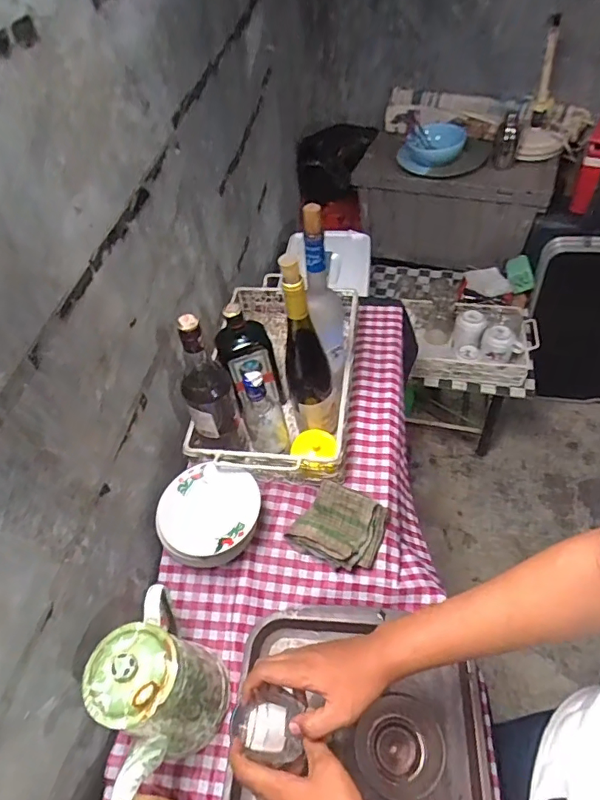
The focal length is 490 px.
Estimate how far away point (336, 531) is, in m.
0.71
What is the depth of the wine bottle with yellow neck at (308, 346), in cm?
71.4
